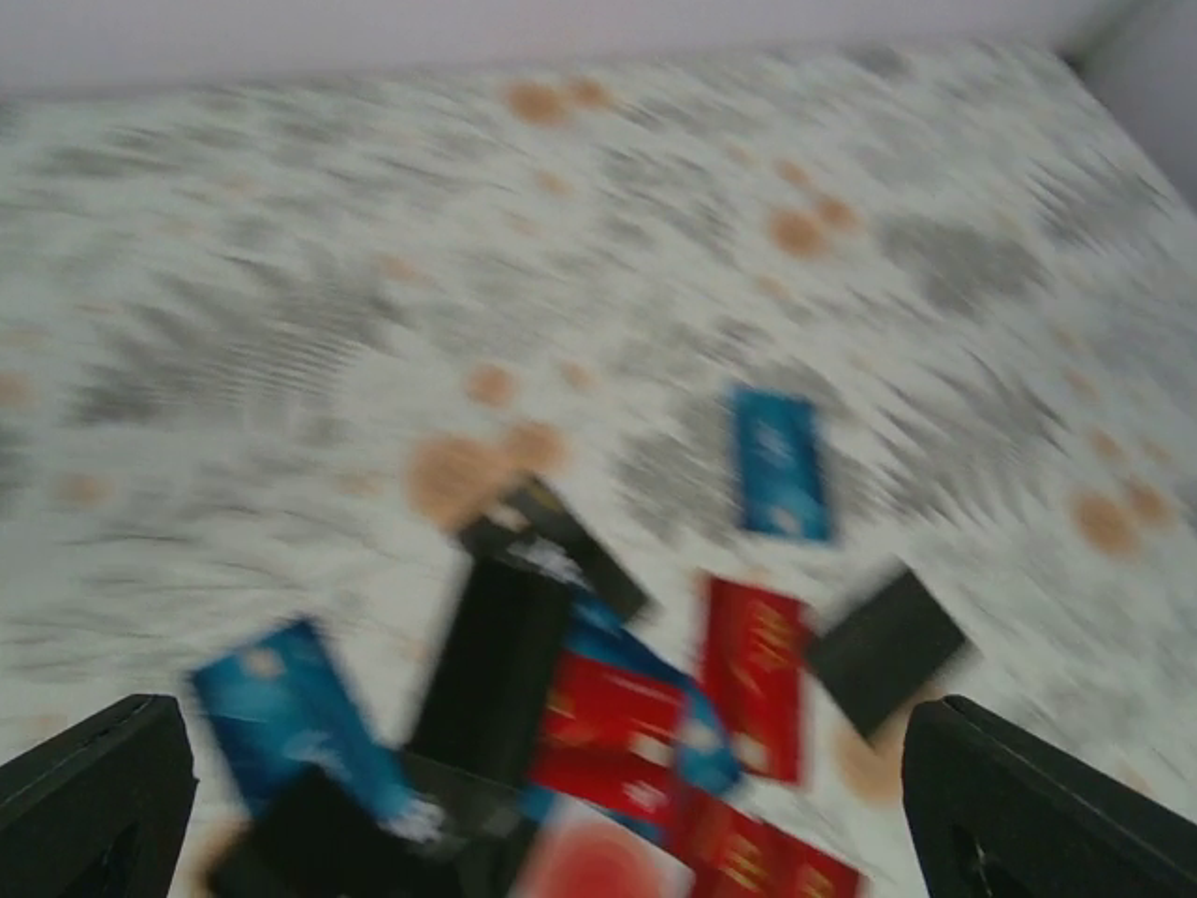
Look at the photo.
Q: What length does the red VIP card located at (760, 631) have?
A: ~8.0 centimetres
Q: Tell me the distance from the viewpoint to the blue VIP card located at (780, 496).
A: ~40.4 centimetres
